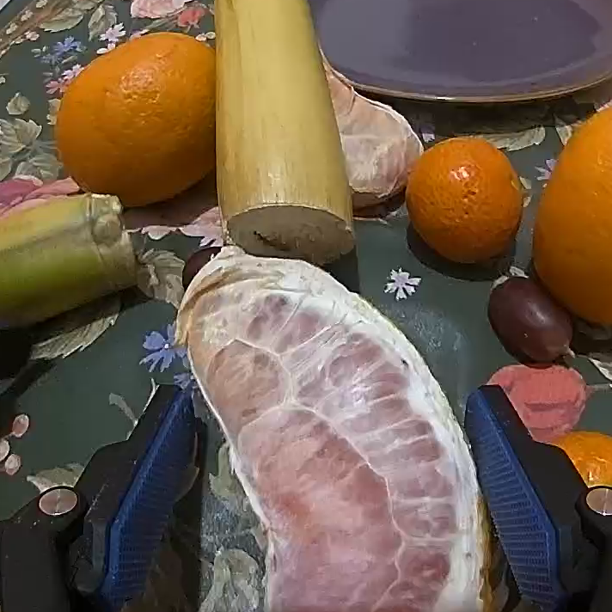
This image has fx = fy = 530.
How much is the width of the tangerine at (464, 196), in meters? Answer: 0.034 m
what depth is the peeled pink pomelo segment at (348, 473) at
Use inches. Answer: 4.0 in
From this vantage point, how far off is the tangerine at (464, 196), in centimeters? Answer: 14.3 cm
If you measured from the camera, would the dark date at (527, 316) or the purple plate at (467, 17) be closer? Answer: The dark date
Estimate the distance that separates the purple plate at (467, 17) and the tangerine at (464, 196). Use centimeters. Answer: 15.4 cm
